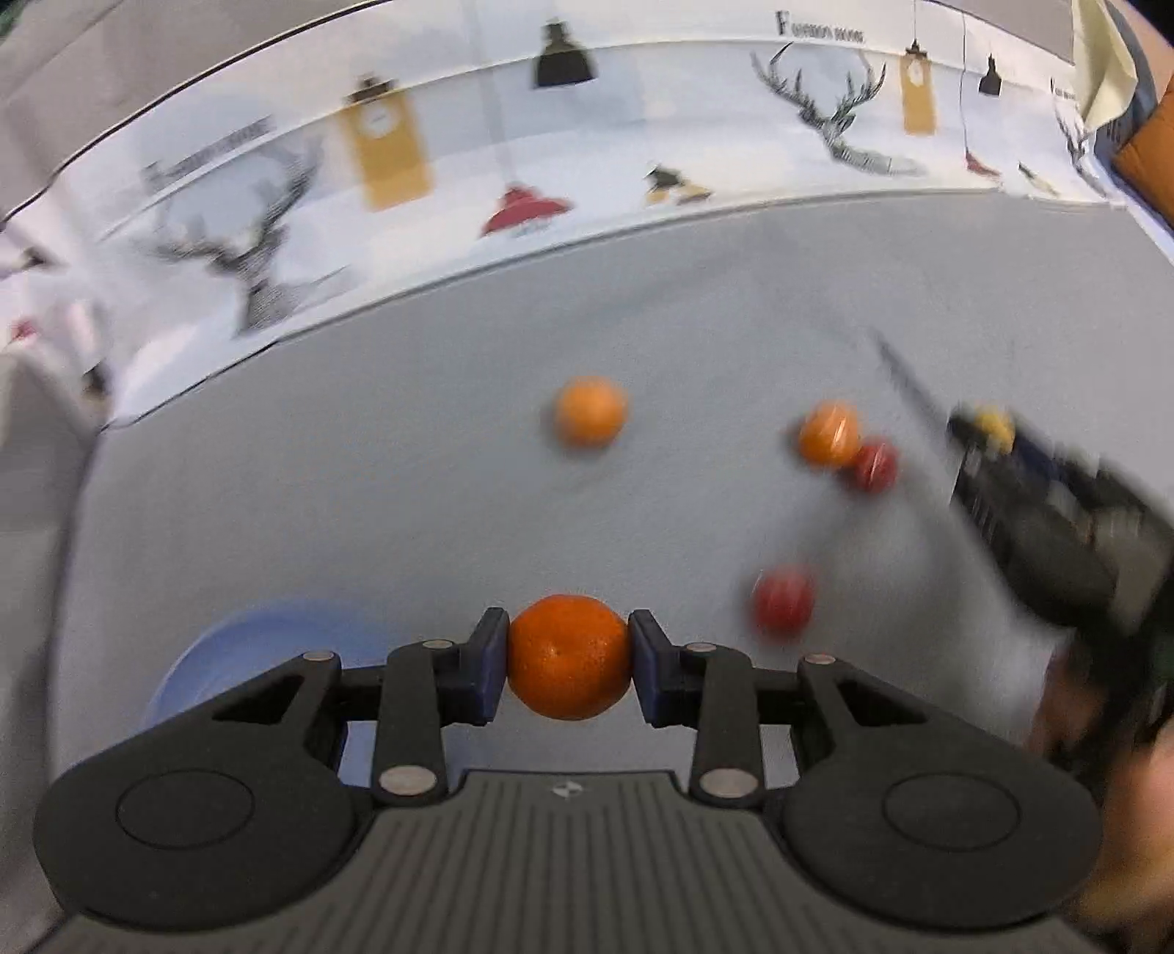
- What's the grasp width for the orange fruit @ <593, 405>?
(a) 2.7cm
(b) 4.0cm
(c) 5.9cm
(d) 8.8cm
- (b) 4.0cm
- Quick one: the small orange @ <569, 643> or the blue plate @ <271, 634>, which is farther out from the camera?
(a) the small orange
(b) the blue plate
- (b) the blue plate
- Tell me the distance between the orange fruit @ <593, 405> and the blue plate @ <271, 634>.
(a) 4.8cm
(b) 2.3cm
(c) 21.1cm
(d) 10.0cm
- (c) 21.1cm
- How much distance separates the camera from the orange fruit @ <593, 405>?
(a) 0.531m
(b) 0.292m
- (b) 0.292m
